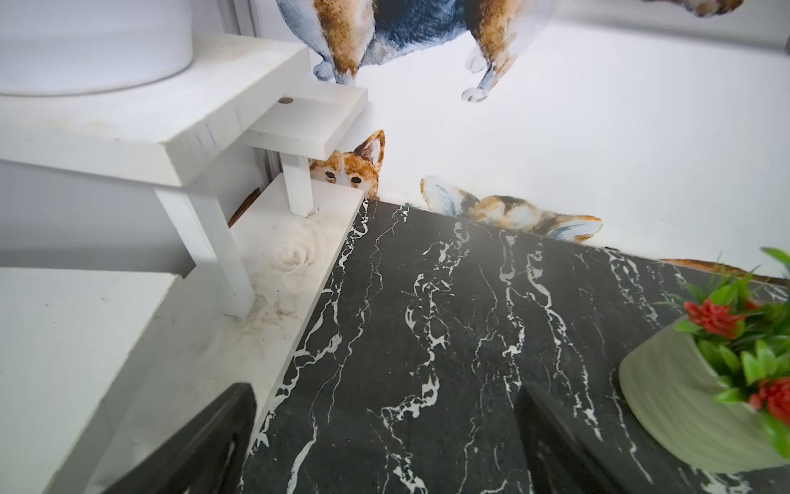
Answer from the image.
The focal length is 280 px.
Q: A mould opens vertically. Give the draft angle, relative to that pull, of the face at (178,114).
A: roughly 90 deg
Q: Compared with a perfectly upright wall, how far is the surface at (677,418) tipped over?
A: roughly 0 deg
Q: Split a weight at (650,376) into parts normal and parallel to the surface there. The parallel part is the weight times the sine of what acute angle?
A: roughly 90 deg
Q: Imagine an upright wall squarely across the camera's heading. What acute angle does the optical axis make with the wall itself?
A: roughly 45 deg
